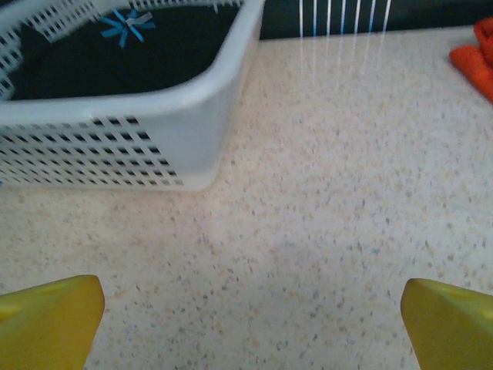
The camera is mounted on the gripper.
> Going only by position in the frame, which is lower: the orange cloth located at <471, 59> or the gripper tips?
the gripper tips
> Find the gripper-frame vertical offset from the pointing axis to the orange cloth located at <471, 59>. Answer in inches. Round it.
up 2 inches
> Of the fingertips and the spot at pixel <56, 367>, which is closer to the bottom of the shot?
the spot at pixel <56, 367>
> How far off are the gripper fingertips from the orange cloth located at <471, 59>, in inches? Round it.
approximately 13 inches
